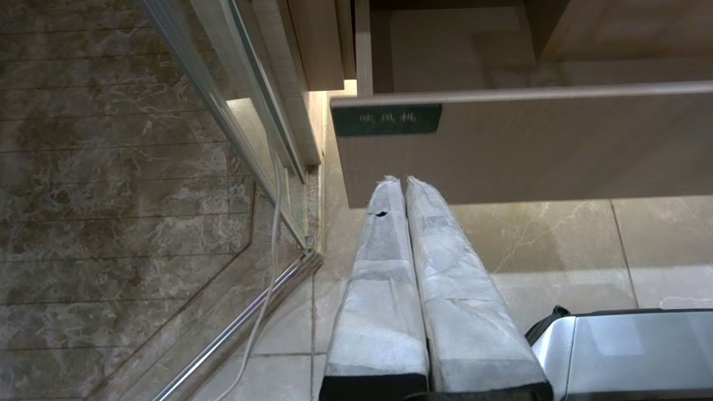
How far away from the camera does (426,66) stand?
62.1 centimetres

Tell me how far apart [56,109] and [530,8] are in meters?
0.937

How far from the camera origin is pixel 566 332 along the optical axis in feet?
1.604

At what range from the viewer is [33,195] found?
81.5 cm

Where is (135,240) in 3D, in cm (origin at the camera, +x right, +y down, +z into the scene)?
(-40.7, 7.3, 76.9)

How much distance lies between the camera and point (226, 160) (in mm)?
849

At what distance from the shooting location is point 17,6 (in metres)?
1.013

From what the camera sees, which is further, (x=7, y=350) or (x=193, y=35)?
(x=7, y=350)

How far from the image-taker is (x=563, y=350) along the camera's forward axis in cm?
48.3

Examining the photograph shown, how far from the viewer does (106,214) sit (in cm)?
79.3

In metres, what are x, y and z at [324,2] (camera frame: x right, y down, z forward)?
(-0.040, -0.241, 0.520)

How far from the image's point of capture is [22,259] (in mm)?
761

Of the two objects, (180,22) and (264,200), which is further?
(264,200)

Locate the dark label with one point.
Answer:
[386,118]

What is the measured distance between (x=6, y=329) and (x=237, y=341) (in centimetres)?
39.8

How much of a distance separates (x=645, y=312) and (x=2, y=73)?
1283 millimetres

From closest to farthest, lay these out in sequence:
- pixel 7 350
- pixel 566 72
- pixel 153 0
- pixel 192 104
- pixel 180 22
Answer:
pixel 153 0 → pixel 180 22 → pixel 566 72 → pixel 7 350 → pixel 192 104

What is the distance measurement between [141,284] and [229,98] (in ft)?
1.656
